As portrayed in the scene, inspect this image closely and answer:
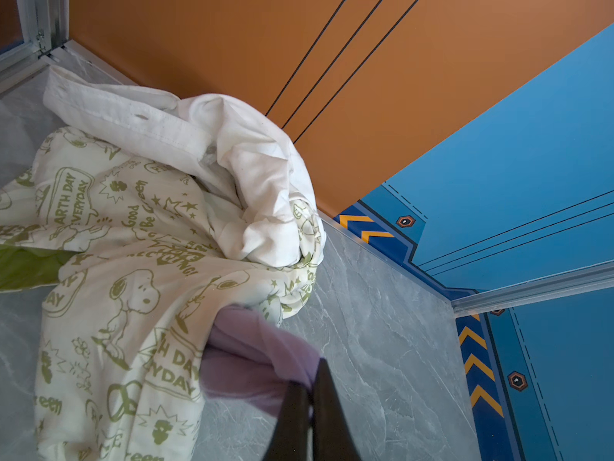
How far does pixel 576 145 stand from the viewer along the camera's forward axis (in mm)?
434

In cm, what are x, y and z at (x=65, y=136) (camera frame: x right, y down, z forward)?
(-22.2, -8.1, 24.1)

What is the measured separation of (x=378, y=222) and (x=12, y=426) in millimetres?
649

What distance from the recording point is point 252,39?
0.394m

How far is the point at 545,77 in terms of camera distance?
0.368 m

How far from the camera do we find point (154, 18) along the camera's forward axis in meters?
0.394

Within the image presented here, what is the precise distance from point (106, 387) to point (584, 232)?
2.859ft

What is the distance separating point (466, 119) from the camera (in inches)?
16.97

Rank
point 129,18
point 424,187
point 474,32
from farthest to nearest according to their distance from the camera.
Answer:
point 424,187 → point 129,18 → point 474,32

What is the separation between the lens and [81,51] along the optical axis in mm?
429

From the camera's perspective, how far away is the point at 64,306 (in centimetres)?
17.1

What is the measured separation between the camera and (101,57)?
45.3 cm

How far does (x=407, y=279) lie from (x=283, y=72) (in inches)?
23.75

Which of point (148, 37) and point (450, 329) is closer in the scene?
point (148, 37)

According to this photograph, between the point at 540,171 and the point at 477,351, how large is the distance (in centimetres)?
58.1

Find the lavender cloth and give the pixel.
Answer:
(246, 359)

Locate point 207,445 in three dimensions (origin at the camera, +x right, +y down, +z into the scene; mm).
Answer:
(-122, 247, 325)

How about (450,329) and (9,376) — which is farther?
(450,329)
